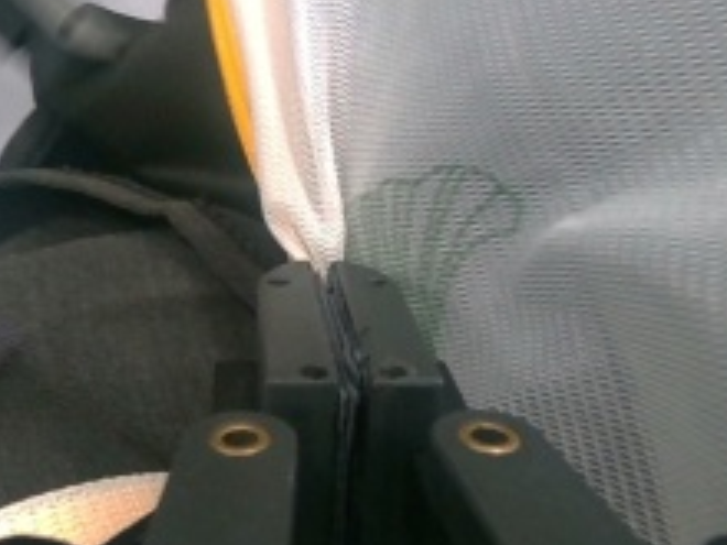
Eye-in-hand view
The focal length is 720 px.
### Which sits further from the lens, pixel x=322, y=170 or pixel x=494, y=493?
Pixel x=322, y=170

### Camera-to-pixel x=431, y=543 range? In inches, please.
3.0 inches

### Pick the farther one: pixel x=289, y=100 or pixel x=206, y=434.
Pixel x=289, y=100

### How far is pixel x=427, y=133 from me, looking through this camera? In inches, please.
5.7 inches

